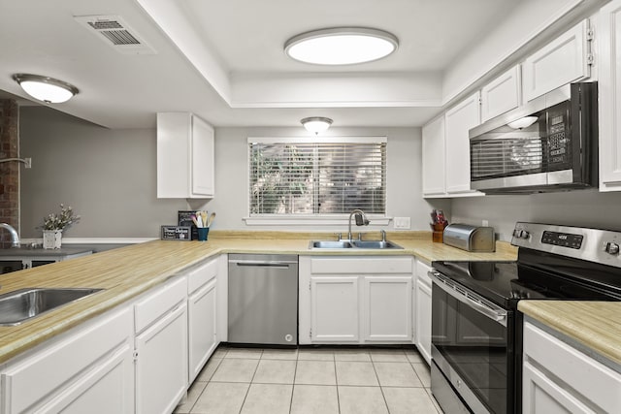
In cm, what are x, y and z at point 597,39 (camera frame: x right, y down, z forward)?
(109, -64, 135)

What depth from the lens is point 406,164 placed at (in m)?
3.53

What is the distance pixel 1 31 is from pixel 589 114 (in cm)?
247

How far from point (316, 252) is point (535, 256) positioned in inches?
57.9

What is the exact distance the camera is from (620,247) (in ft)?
4.61

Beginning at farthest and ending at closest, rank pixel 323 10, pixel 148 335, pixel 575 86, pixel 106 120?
pixel 106 120, pixel 323 10, pixel 148 335, pixel 575 86

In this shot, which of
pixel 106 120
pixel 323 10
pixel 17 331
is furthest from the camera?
pixel 106 120

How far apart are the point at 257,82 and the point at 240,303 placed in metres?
1.78

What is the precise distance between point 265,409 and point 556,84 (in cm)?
225

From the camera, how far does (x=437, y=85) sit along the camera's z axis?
2.79 m

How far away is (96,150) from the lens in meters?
3.49

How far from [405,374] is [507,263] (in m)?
1.06

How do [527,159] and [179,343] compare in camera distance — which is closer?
[527,159]

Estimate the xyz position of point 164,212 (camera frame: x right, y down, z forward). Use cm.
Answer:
(-145, 6, 351)

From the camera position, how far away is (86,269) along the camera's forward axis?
6.28 feet

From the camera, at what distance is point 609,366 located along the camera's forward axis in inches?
36.7

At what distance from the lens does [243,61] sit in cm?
259

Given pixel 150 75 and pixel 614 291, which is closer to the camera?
pixel 614 291

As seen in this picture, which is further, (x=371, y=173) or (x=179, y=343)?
(x=371, y=173)

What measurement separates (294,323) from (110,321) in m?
1.70

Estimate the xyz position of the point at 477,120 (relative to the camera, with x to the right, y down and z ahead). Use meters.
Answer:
(1.09, -0.56, 2.29)

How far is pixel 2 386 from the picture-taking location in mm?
887

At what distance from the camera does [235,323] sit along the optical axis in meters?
2.88
